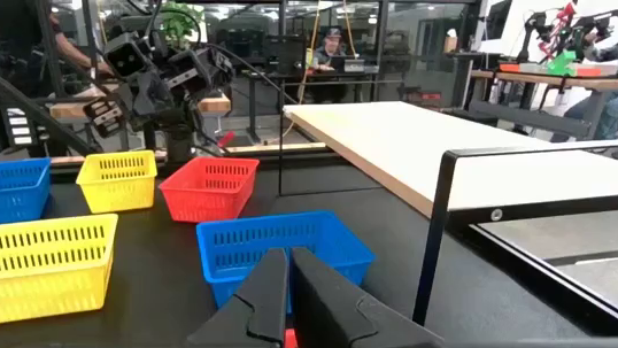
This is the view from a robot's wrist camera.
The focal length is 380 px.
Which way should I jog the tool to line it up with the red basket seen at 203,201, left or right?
Left
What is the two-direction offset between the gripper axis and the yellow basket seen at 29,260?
26.7 cm to the left / 14.8 cm down
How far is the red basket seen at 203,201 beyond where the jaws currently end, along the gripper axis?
38.6 cm
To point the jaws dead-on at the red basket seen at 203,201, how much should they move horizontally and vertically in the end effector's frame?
8.6 cm to the left / 12.0 cm down
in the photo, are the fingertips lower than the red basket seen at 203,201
Yes
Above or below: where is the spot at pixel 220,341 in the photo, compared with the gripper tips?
Below
